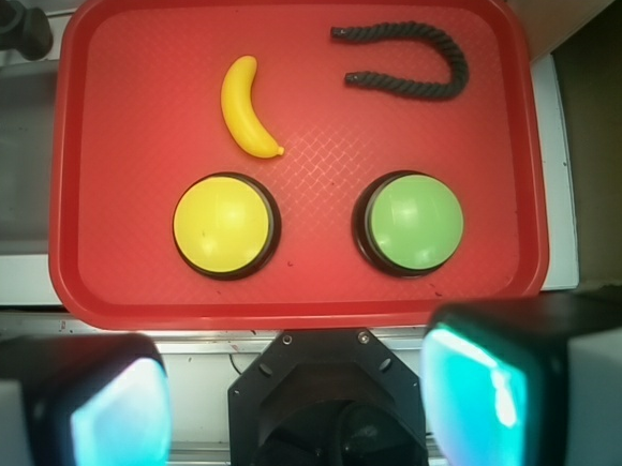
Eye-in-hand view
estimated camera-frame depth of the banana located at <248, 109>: 10.7 inches.
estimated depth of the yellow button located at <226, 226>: 10.1 inches.
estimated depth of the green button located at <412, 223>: 10.2 inches.
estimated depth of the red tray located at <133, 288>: 11.0 inches.
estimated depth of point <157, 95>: 11.5 inches.
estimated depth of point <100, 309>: 10.6 inches.
